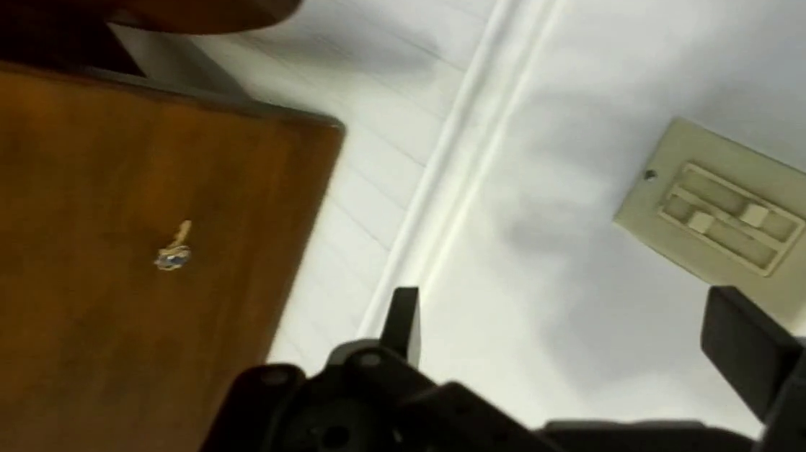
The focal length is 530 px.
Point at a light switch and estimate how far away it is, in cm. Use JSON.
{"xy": [732, 220], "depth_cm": 27.7}
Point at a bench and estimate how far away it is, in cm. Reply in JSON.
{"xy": [145, 354], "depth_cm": 52.9}
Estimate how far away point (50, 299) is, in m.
0.427
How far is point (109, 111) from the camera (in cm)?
38.2
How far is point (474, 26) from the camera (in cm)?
43.7
